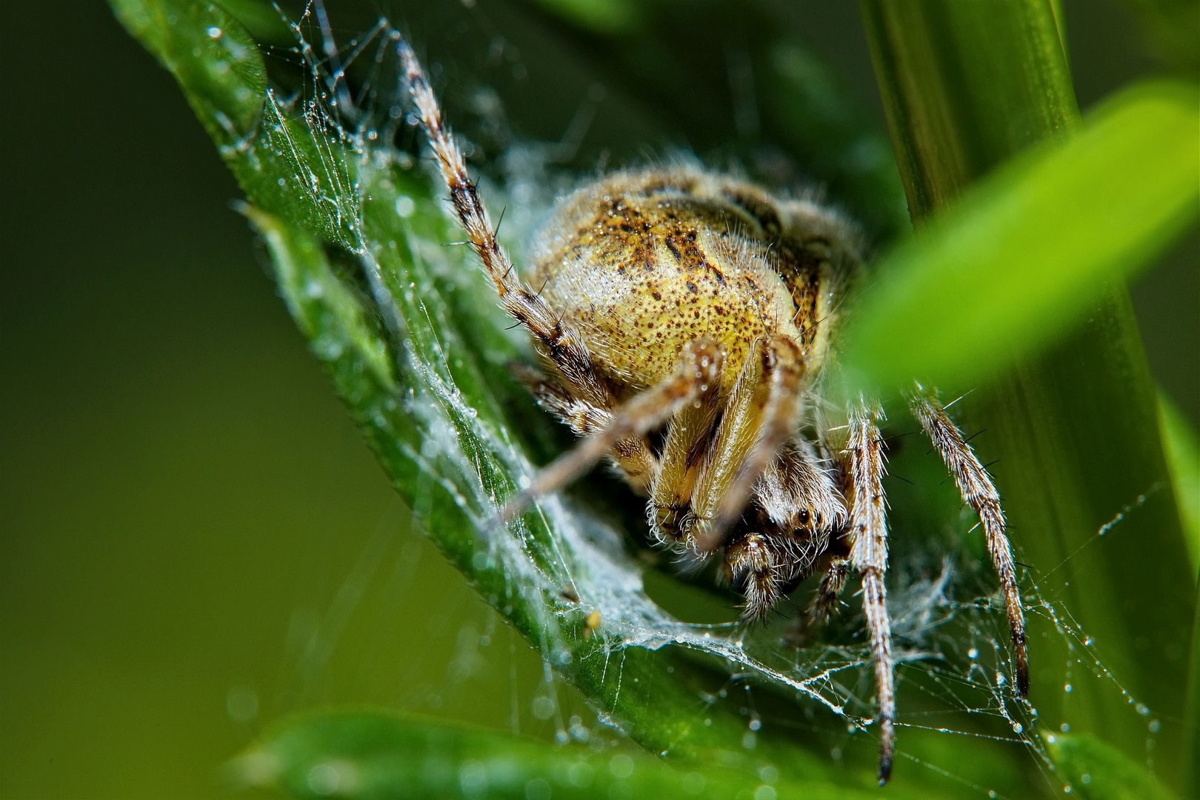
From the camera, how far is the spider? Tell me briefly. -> The camera is separated from the spider by 0.9 inches.
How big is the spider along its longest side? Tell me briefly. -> In the real world, the longest dimension of the spider is about 0.7 inches.
